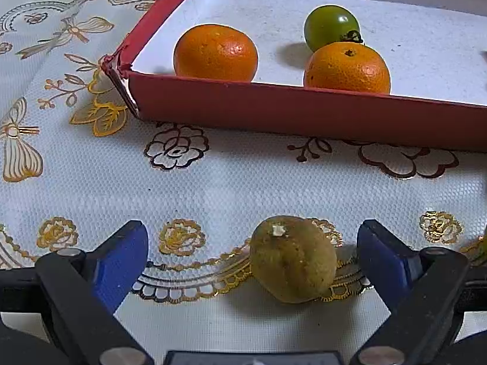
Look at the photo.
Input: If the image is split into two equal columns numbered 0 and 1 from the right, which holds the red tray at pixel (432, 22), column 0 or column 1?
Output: column 0
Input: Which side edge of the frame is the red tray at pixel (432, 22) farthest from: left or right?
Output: left
